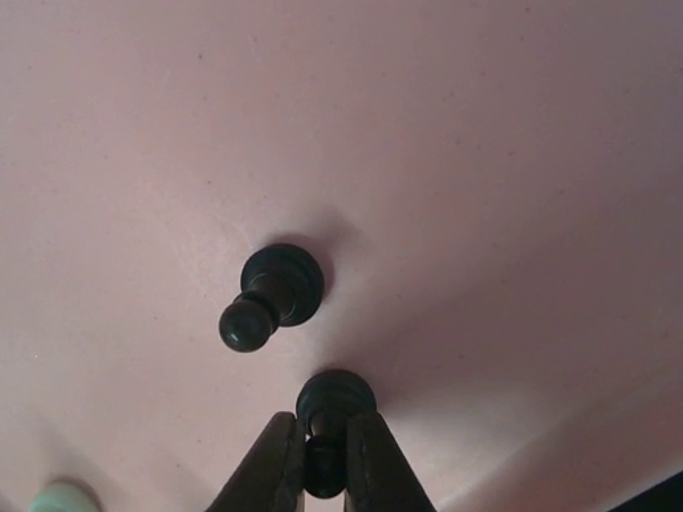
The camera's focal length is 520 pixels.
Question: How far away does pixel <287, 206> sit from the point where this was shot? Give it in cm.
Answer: 9.4

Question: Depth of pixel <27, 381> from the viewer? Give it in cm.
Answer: 12.6

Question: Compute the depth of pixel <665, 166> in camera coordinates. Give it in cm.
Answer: 7.7

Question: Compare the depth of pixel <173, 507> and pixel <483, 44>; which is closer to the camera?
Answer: pixel <483, 44>

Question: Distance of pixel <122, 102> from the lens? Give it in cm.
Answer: 9.6

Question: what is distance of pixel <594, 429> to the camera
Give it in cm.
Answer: 9.1

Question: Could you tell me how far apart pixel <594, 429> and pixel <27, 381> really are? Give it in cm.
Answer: 12.8

